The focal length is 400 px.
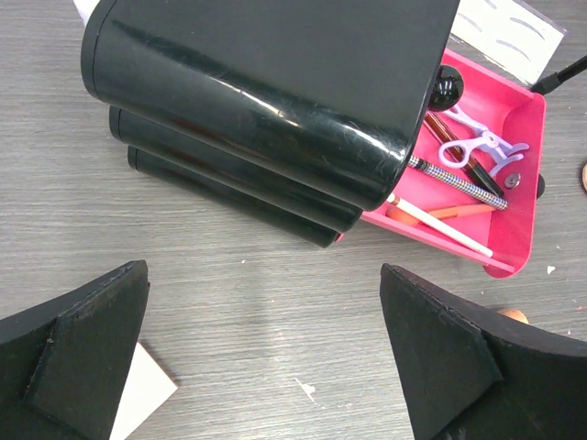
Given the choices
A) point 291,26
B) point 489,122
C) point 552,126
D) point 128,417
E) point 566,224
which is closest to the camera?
point 291,26

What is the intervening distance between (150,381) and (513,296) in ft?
1.159

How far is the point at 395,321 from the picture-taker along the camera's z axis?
132mm

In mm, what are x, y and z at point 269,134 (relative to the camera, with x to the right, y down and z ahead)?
(-14, -47, 216)

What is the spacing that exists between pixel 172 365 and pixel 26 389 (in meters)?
0.284

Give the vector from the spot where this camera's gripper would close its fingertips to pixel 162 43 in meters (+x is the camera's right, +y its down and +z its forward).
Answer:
(-0.057, -0.112, 0.056)

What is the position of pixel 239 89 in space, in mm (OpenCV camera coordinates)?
(-29, -69, 209)

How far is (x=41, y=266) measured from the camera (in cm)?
33.6

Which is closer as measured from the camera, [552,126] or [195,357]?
[195,357]

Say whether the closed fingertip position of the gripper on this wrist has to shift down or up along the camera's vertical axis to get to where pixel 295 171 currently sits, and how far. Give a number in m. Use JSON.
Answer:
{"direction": "up", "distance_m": 0.047}

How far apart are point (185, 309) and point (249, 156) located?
0.181 meters

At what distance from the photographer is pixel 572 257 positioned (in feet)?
1.414

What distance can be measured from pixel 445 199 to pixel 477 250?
52 millimetres

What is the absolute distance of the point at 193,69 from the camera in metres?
0.207

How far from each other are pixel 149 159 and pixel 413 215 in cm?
22.1

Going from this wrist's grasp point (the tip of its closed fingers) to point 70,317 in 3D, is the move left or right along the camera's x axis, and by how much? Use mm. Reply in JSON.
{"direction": "left", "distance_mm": 40}

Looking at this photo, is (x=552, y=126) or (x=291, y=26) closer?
(x=291, y=26)

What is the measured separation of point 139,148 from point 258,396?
22.9 cm

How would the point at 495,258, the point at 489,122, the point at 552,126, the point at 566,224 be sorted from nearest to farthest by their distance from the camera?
the point at 495,258 < the point at 489,122 < the point at 566,224 < the point at 552,126

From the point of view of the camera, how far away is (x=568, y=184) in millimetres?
454

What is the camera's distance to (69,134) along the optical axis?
0.371 meters

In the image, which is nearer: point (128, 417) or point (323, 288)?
point (128, 417)

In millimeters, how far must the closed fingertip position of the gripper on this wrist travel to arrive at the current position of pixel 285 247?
231

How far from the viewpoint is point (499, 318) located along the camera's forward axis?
0.094 metres

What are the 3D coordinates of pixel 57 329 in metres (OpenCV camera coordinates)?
(-0.051, 0.024, 0.082)

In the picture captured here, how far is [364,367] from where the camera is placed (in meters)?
0.363

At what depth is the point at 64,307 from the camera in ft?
0.304
